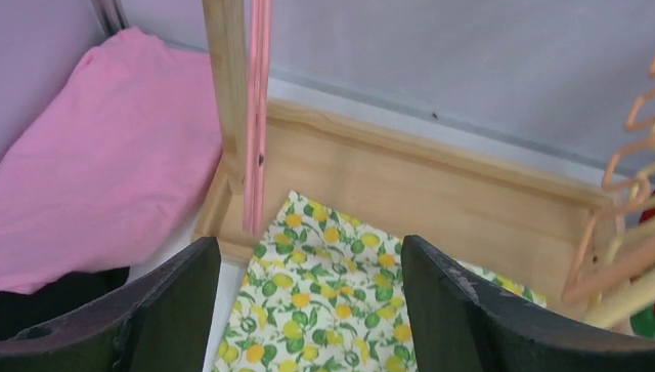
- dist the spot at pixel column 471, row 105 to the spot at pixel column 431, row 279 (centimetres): 65
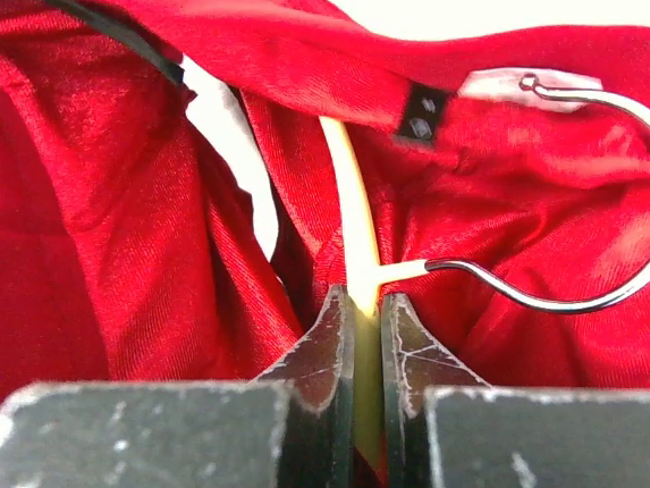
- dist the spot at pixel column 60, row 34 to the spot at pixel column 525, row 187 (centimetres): 19
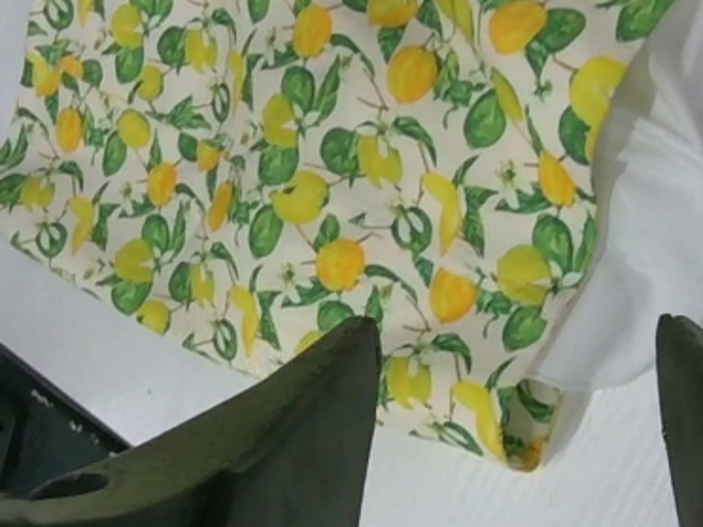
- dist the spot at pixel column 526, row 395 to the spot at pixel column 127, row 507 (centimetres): 24
